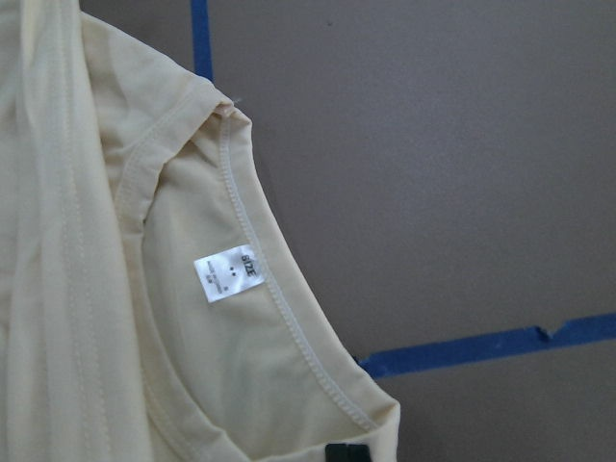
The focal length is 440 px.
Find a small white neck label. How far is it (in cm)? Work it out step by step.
Position in the image: (229, 271)
Edge pixels: (201, 282), (257, 262)
Size in the image = sqrt((257 - 201)**2 + (282 - 262)**2) = 59 px
Real size ~ 2.6 cm
Distance = focal length * real size / size in the image = 440 * 2.6 / 59 = 19.4 cm
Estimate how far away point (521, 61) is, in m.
0.233
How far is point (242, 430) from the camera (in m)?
0.169
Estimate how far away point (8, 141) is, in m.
0.247
